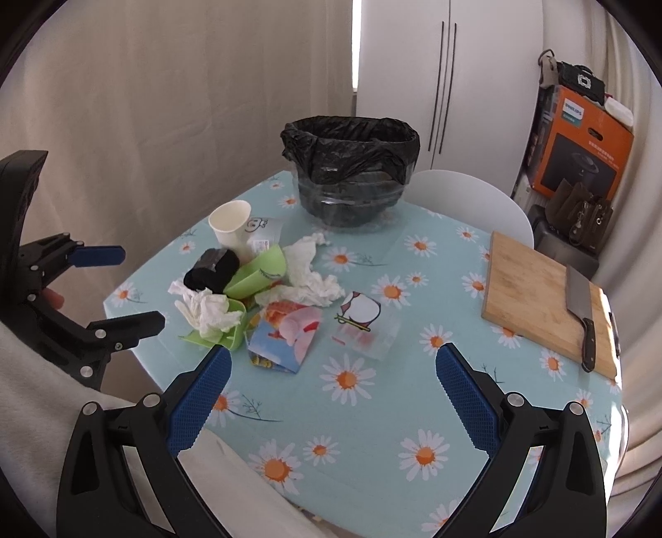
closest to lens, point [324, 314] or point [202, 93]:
point [324, 314]
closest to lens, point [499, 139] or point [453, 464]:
point [453, 464]
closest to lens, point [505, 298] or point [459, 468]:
point [459, 468]
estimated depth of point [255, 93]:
69.3 cm
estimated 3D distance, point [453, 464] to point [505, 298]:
27.2 cm
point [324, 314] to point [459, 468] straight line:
27.2 cm
